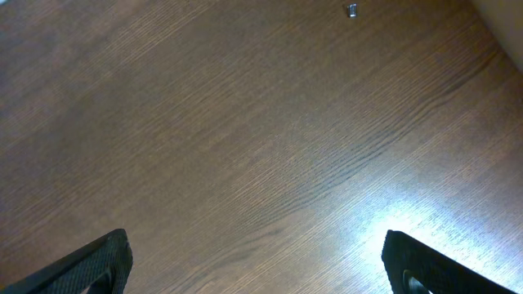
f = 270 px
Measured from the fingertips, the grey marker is 34 cm away.
